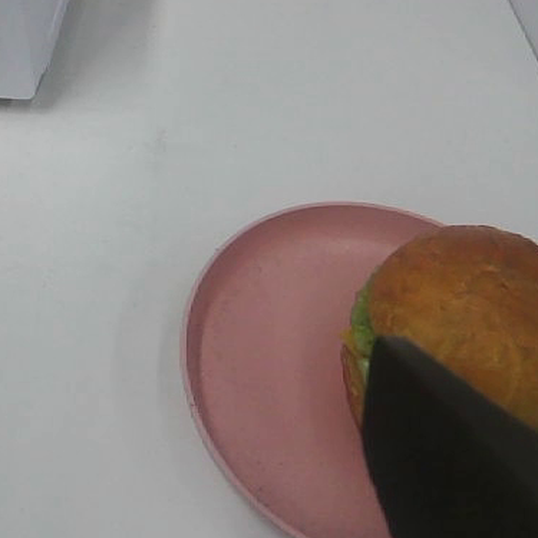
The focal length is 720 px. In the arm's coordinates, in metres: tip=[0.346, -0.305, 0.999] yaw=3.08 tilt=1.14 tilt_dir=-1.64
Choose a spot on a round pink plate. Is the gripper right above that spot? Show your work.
Round pink plate: pixel (261, 336)
Going straight down, the gripper lands: below the image
Offset right in the image ≈ 0.063 m
Offset up in the image ≈ 0.166 m
Image right, in the arm's axes = (cos(yaw), sin(yaw)) = (cos(3.08), sin(3.08)) = (-0.998, 0.062)
Image up, in the arm's axes = (-sin(yaw), cos(yaw)) = (-0.062, -0.998)
Move = offset right × image right + offset up × image up = 0.063 × (-0.998, 0.062) + 0.166 × (-0.062, -0.998) = (-0.073, -0.162) m
New position = tip + move = (0.346, -0.305) + (-0.073, -0.162) = (0.273, -0.467) m
Length of the move = √((-0.073)² + (-0.162)²) = 0.178 m
Lined up (within 0.02 m)? 0.178 ≥ 0.02, so no
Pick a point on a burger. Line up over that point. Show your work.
Burger: pixel (484, 314)
Going straight down, the gripper lands: below the image
Offset right in the image ≈ 0.140 m
Offset up in the image ≈ 0.117 m
Image right, in the arm's axes = (cos(yaw), sin(yaw)) = (cos(3.08), sin(3.08)) = (-0.998, 0.062)
Image up, in the arm's axes = (-sin(yaw), cos(yaw)) = (-0.062, -0.998)
Move = offset right × image right + offset up × image up = 0.140 × (-0.998, 0.062) + 0.117 × (-0.062, -0.998) = (-0.147, -0.108) m
New position = tip + move = (0.346, -0.305) + (-0.147, -0.108) = (0.199, -0.413) m
Length of the move = √((-0.147)² + (-0.108)²) = 0.182 m
Lined up before the move (within 0.02 m)? 0.182 ≥ 0.02, so no
